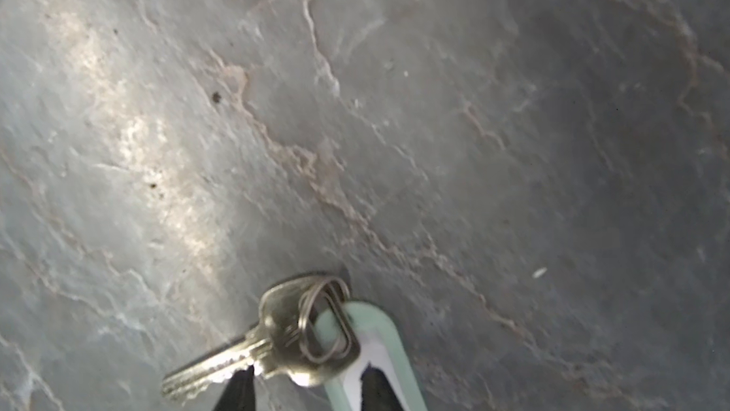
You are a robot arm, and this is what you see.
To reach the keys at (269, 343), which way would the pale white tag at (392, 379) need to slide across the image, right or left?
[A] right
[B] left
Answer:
B
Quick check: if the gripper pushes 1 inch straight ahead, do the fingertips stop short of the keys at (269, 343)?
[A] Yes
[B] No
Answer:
B
